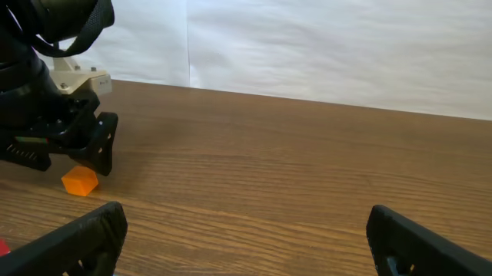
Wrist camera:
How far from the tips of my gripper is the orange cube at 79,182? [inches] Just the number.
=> 12
